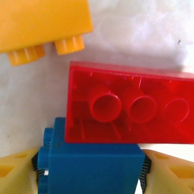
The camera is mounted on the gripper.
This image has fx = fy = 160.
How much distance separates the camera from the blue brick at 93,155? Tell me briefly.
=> Approximately 6.1 cm.
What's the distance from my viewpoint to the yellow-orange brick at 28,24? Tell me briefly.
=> Approximately 4.3 cm.
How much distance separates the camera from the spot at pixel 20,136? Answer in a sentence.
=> I'd say 8.7 cm.
